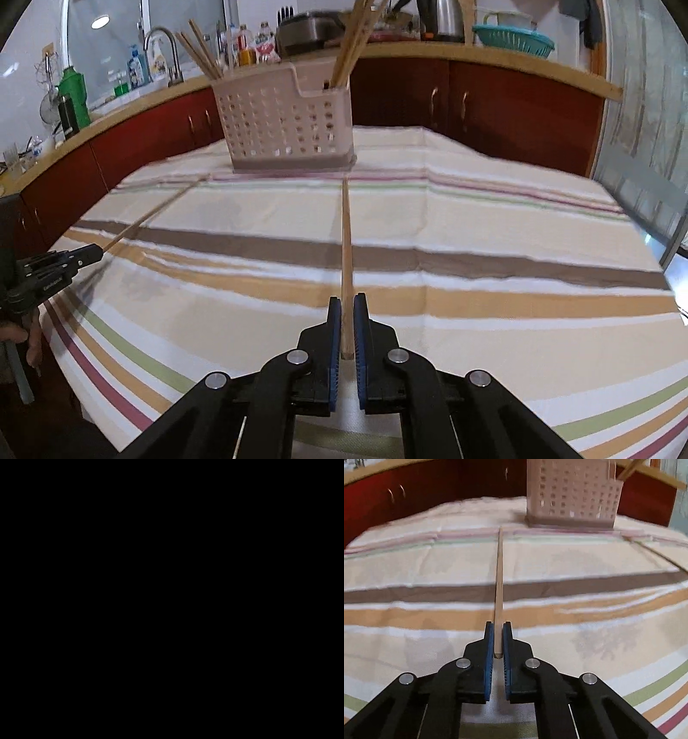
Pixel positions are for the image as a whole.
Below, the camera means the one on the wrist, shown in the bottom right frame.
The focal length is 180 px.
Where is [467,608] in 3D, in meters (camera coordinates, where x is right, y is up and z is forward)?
(-0.045, -0.009, 0.169)

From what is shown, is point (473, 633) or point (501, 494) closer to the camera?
point (473, 633)

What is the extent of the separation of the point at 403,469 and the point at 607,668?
0.850 meters

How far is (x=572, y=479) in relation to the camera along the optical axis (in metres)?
0.239

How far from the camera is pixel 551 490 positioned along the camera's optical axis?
0.255m

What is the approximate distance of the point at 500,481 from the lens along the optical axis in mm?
729

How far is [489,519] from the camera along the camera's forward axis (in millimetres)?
329

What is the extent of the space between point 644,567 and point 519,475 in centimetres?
68.9

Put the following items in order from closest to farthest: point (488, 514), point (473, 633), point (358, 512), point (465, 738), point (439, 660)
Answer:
point (465, 738)
point (439, 660)
point (473, 633)
point (488, 514)
point (358, 512)

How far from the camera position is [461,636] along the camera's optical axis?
14.6cm

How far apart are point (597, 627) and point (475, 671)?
0.125 metres

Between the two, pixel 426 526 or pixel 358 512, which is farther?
pixel 358 512

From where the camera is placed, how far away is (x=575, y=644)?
0.477 ft

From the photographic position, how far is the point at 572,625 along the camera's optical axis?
0.523ft

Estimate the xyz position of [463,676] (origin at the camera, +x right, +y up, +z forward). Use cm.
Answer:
(-2.2, -3.4, 7.3)

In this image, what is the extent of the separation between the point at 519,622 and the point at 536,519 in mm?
210

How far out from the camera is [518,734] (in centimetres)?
9.4

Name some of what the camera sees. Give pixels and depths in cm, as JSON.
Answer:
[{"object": "striped cloth", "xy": [410, 569], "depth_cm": 21.0}]
